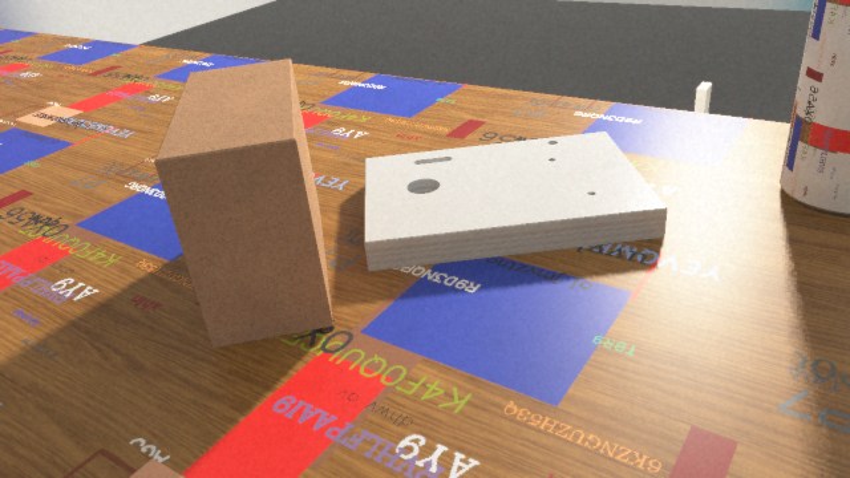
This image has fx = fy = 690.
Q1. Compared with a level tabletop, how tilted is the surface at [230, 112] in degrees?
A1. 0

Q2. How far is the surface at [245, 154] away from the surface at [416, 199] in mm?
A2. 135

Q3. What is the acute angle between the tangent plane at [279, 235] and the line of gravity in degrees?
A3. 0

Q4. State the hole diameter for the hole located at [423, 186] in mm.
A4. 20

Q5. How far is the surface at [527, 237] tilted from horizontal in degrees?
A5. 90

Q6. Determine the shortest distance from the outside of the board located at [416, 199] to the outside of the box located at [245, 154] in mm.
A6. 22

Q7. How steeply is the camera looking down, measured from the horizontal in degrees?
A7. 31

